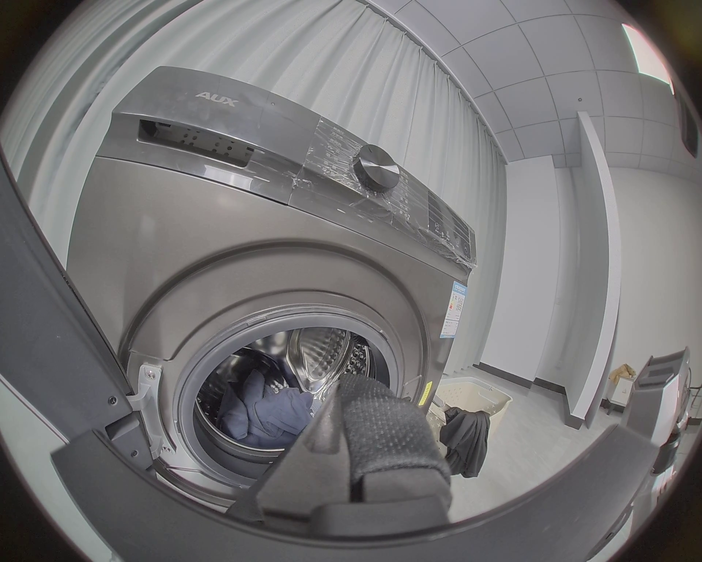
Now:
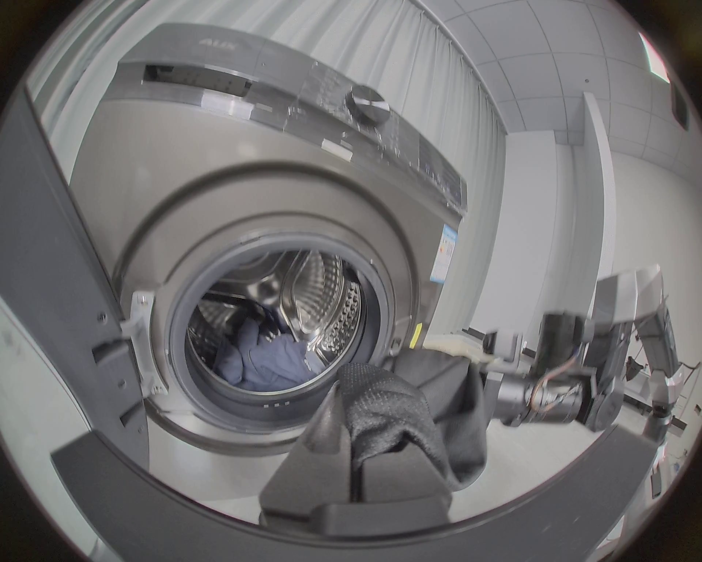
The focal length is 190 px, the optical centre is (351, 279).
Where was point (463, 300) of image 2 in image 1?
[473, 336]
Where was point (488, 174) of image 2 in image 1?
[491, 207]
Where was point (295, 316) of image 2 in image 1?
[301, 365]
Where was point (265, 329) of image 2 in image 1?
[271, 378]
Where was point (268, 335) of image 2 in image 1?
[273, 384]
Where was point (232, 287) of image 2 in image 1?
hidden
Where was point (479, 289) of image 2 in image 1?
[488, 323]
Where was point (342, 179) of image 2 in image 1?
[351, 252]
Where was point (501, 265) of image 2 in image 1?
[509, 297]
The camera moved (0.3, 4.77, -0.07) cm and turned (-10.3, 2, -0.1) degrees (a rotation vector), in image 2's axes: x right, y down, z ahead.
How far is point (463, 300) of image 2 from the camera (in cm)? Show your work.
Match in image 1: (473, 336)
Lens distortion: too large to triangulate
Estimated depth ≈ 182.5 cm
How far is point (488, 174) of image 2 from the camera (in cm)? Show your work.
Match in image 1: (491, 207)
Lens distortion: too large to triangulate
Estimated depth ≈ 159.5 cm
